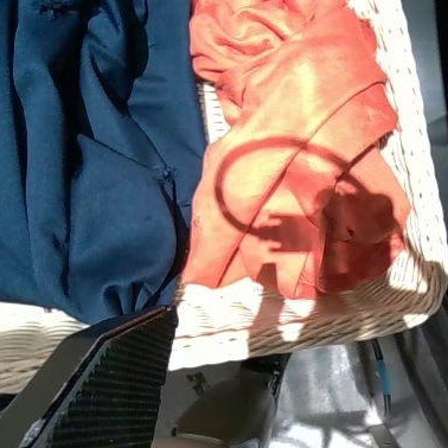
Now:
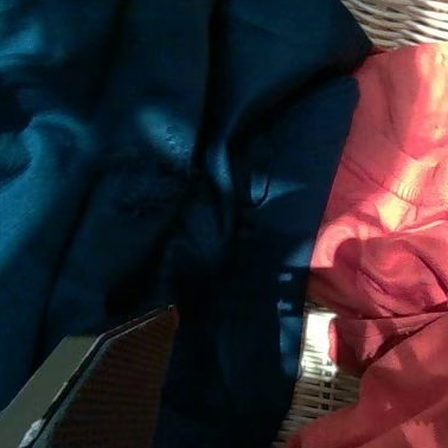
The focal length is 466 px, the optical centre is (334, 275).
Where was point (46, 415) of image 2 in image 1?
on the gripper
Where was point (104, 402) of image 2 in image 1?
on the gripper
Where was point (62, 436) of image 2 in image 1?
on the gripper
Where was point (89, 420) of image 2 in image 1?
on the gripper
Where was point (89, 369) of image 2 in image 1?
on the gripper
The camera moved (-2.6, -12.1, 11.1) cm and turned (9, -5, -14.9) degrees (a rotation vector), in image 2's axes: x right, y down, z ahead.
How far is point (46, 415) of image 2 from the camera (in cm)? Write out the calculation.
Same point in image 1: it moves with the camera, so can't triangulate
Depth ≈ 6.6 cm
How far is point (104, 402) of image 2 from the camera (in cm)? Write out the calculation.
Same point in image 1: it moves with the camera, so can't triangulate
Depth ≈ 8.0 cm
